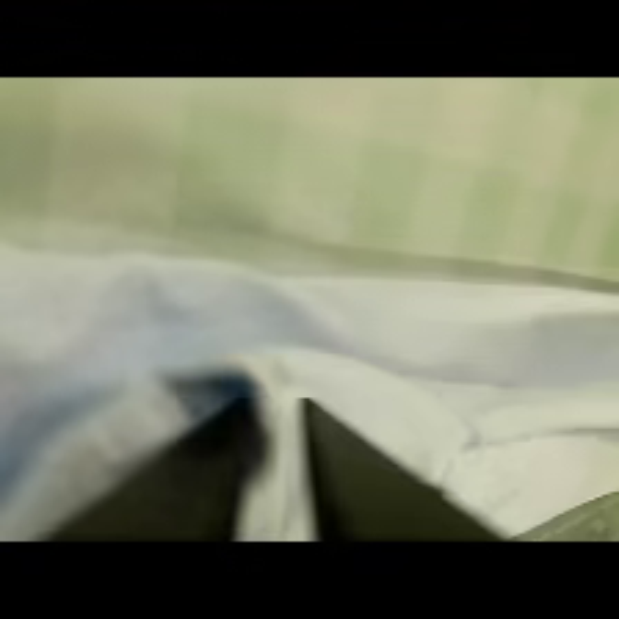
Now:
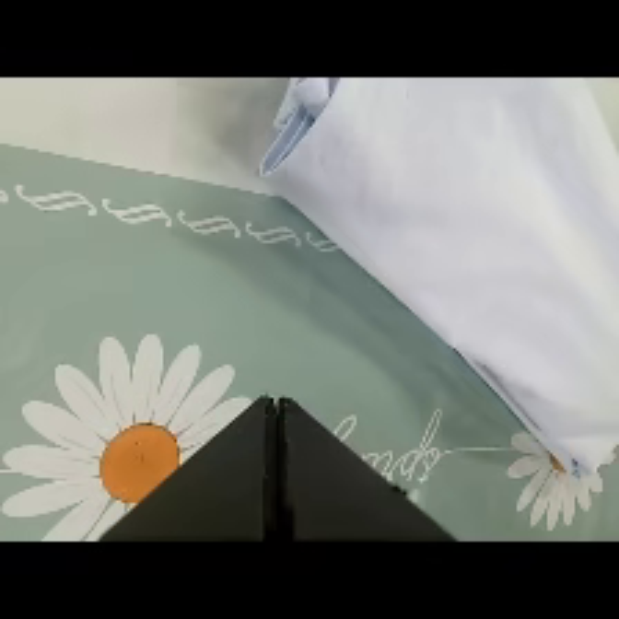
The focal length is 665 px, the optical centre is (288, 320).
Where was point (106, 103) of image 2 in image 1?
out of view
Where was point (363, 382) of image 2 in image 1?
out of view
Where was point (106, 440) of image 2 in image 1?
out of view
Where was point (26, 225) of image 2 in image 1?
out of view
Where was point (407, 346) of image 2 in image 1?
out of view
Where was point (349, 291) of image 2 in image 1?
out of view
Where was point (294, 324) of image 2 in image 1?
out of view
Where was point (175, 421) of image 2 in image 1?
out of view
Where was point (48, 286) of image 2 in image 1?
out of view
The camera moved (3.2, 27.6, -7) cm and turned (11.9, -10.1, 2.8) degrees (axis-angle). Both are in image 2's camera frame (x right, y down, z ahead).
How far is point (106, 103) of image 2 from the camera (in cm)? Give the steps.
In image 1: out of view, so can't triangulate
Depth ≈ 27.5 cm
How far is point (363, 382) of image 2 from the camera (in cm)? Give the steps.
In image 1: out of view, so can't triangulate
Depth ≈ 36.6 cm
